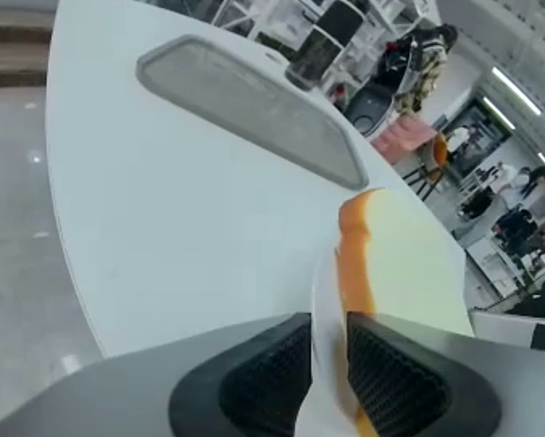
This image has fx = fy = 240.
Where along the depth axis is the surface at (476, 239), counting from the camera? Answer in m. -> 2.67 m
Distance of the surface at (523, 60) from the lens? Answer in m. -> 1.99 m
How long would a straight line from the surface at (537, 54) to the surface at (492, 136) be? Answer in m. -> 1.95 m
